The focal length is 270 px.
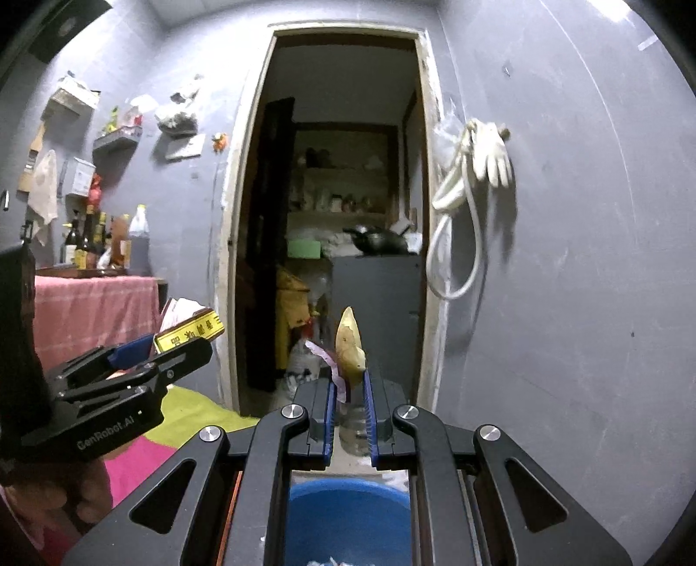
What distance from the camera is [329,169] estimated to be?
2.067 metres

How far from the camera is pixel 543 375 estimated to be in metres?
0.432

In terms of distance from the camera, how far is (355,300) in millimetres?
1193

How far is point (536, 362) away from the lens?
465 mm

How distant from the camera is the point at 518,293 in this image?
1.851 feet

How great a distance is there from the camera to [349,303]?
1.191 metres

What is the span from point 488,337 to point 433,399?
302 millimetres

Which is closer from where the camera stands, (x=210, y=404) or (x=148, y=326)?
(x=210, y=404)

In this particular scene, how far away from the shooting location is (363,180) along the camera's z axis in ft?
6.787

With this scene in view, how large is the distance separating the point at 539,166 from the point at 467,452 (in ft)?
2.129

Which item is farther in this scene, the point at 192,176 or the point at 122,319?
the point at 192,176

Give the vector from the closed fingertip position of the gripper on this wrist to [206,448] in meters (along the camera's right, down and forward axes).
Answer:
(-0.038, 0.005, -0.075)

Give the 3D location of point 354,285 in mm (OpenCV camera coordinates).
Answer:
(42, -21, 1189)

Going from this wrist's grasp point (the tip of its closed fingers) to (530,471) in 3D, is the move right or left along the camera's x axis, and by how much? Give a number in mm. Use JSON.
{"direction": "right", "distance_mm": 44}

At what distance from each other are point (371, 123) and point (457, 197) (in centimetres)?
176.9

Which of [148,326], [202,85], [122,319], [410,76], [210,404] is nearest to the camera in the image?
[210,404]

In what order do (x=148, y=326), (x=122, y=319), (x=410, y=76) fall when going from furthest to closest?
(x=410, y=76) > (x=148, y=326) > (x=122, y=319)

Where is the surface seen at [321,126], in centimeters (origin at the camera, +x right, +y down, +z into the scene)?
(-20.7, -141.6, 200.2)

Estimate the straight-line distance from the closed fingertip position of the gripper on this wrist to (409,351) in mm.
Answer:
1160

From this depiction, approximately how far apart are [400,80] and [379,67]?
0.637ft

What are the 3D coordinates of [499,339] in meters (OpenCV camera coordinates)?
(0.423, 0.135, 0.638)

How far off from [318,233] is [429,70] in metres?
1.484

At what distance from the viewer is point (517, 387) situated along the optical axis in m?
0.522

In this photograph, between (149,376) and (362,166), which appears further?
(362,166)

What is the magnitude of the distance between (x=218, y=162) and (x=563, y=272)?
1055mm

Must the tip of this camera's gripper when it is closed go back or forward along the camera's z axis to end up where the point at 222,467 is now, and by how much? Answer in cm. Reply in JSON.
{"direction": "back", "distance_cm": 7.6}

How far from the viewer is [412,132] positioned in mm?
1666
